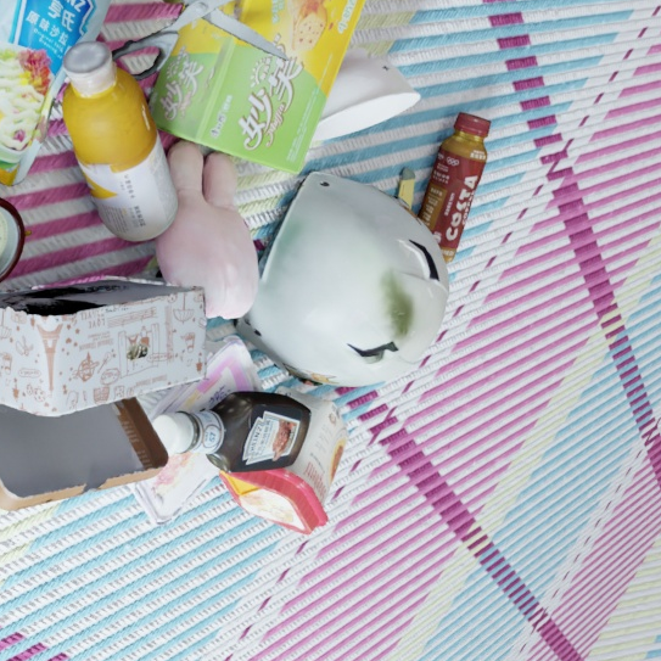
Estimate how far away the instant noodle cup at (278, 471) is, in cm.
122.8
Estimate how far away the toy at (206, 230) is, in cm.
100.1
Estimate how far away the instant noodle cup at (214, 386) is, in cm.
109.7
